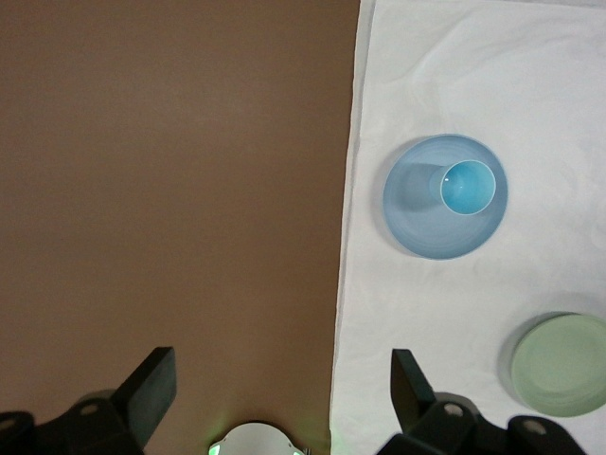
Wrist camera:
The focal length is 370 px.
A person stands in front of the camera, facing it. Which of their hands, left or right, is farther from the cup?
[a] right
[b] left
[a]

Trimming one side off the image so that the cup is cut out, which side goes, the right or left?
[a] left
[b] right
[b]

